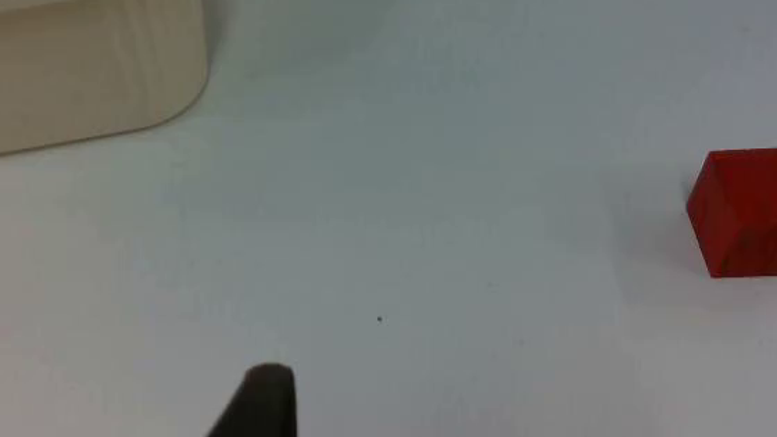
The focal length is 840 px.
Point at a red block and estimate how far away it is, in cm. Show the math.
Position in the image: (731, 204)
Edge pixels: (731, 151), (731, 276)
Size in the image = 276 - 151 = 125 px
Real size ≈ 6.7 cm
Depth = focal length · real size / size in the image = 840 · 6.7 / 125 = 45.0 cm
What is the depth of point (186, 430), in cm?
41.4
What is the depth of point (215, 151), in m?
0.536
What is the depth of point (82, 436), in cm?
41.4
